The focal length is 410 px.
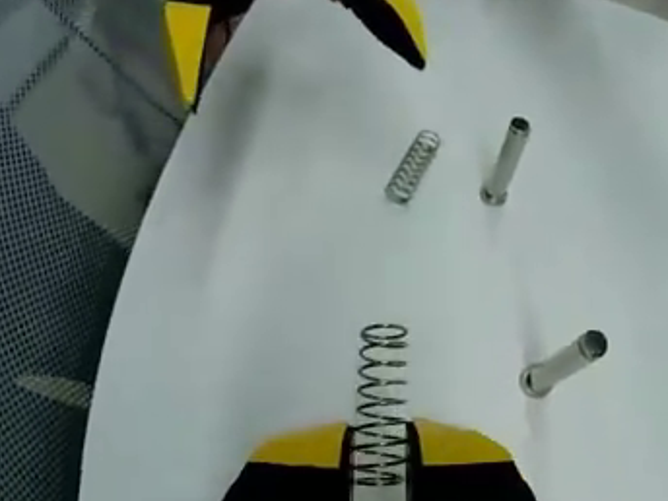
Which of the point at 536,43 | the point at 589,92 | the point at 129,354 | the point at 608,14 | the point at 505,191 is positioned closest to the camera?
the point at 129,354

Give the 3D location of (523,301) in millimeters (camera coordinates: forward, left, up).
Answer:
(196, -97, -27)

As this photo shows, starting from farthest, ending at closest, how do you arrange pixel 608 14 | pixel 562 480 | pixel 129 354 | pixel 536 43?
pixel 608 14 → pixel 536 43 → pixel 129 354 → pixel 562 480

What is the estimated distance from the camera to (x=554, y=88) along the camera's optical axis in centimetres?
29.6

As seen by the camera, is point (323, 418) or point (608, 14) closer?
point (323, 418)

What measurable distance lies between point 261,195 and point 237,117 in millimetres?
78

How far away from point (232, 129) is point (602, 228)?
0.254 metres

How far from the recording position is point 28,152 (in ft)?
0.622

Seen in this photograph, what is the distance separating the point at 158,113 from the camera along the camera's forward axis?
11.06 inches

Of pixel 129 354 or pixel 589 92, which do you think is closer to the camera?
pixel 129 354

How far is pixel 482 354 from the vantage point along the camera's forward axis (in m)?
0.183

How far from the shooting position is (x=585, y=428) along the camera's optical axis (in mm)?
158

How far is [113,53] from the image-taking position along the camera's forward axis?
24.1cm

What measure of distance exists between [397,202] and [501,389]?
117mm

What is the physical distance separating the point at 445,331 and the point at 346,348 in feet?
0.158

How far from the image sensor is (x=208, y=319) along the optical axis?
198 mm

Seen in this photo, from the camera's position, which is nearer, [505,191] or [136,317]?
[136,317]

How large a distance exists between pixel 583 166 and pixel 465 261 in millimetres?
129

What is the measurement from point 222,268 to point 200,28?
12.1 centimetres

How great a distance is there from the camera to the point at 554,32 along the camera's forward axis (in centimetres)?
35.5

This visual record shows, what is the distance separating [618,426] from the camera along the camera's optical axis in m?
0.156

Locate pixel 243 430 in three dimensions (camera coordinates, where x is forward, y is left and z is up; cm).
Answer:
(16.9, 4.1, -8.0)

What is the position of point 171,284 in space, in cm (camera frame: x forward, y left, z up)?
(20.9, 8.7, -1.8)
